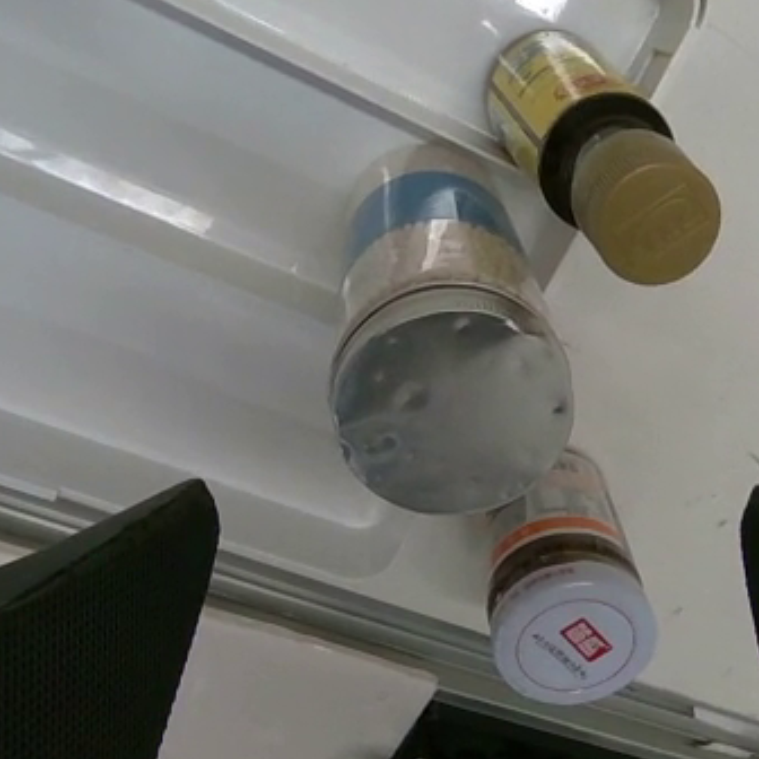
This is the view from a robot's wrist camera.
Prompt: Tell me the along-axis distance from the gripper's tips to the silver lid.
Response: 48 millimetres.

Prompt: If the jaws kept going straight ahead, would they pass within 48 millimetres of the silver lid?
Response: Yes.

